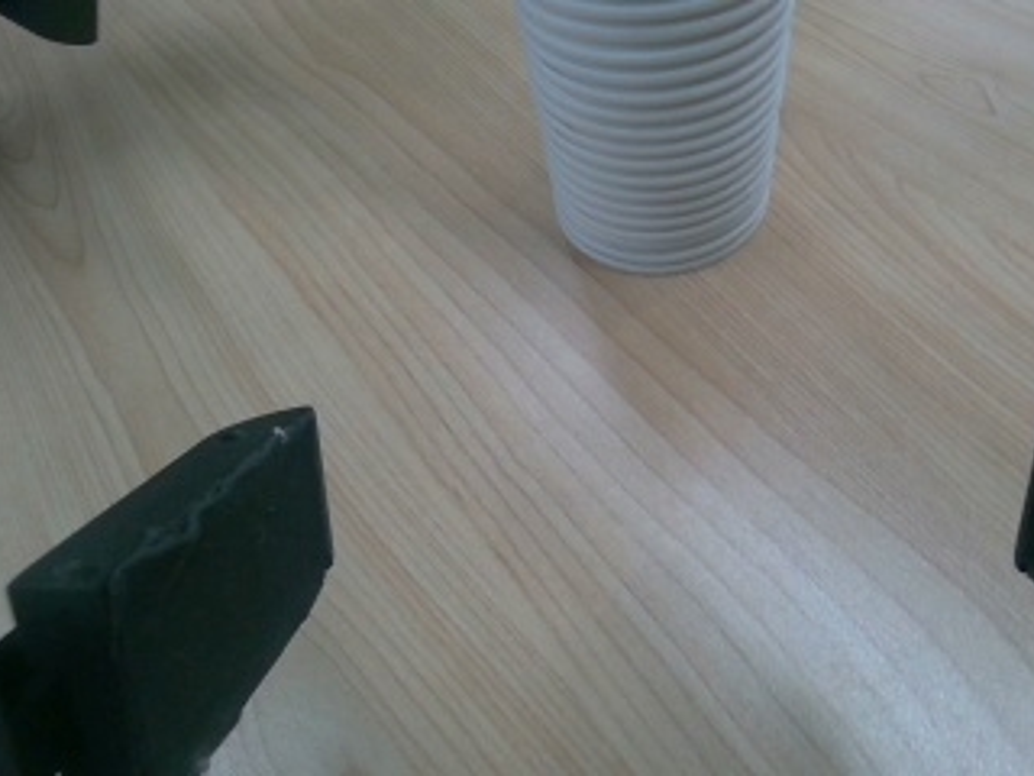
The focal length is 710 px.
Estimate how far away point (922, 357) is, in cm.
20.0
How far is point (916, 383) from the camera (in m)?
0.196
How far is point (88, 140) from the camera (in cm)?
29.6
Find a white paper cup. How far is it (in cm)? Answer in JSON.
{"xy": [654, 72], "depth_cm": 16.2}
